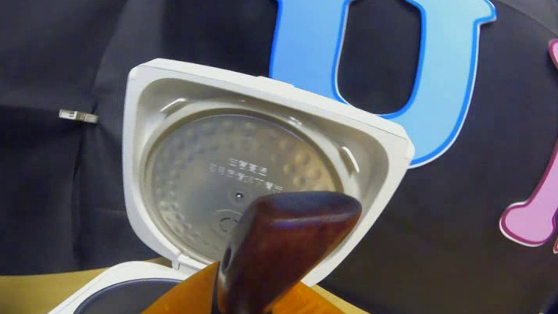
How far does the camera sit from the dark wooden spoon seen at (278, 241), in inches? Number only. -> 2.4
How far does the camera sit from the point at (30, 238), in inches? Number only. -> 18.1
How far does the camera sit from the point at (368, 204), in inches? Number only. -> 7.3
